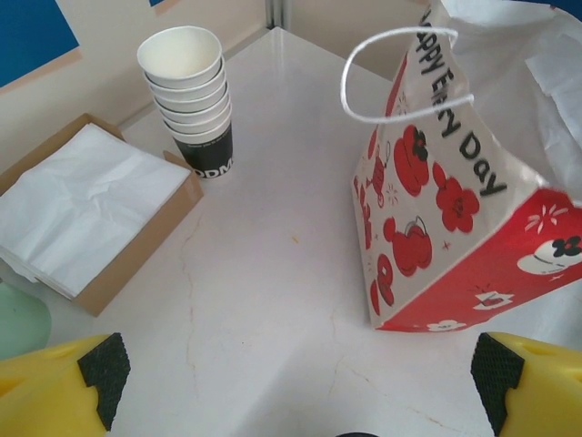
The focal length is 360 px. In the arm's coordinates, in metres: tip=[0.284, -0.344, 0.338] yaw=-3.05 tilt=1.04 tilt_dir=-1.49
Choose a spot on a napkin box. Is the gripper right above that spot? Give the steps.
Napkin box: pixel (115, 275)
Going straight down, the gripper lands at: (294, 428)
Gap right in the picture ≈ -0.207 m
Gap up in the picture ≈ 0.152 m
Picture right, in the arm's axes = (cos(yaw), sin(yaw)) = (cos(-3.05), sin(-3.05)) = (-0.996, -0.091)
Picture up, in the arm's axes = (-sin(yaw), cos(yaw)) = (0.091, -0.996)
Move = gap right × picture right + gap up × picture up = -0.207 × (-0.996, -0.091) + 0.152 × (0.091, -0.996) = (0.220, -0.133) m
Target = tip + move = (0.284, -0.344) + (0.220, -0.133) = (0.504, -0.477) m
Distance to move = √(0.220² + (-0.133)²) = 0.257 m
Lined up (within 0.02 m)? 0.257 ≥ 0.02, so no
